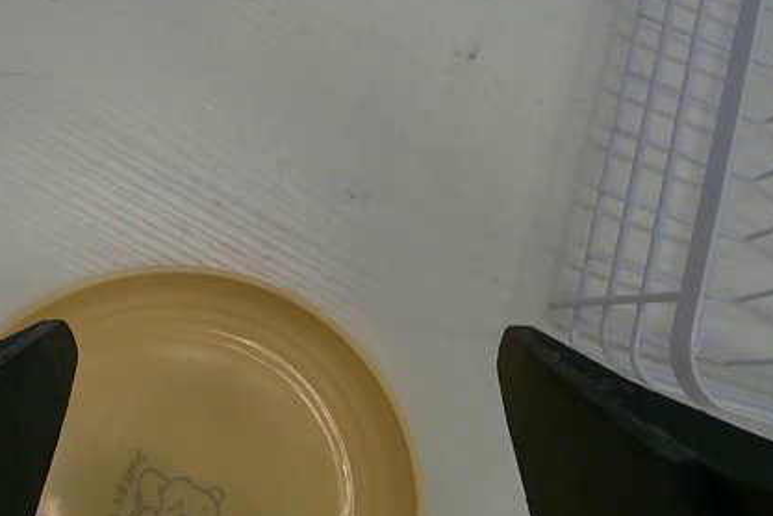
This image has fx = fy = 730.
Would someone who claims the dish rack near (742, 260) lies left of the image centre be mistaken?
Options: no | yes
=> yes
Which side should I shove the dish rack near (742, 260) from, left or right, so it slides out of the frame across the more distant side edge?
Options: right | left
=> right
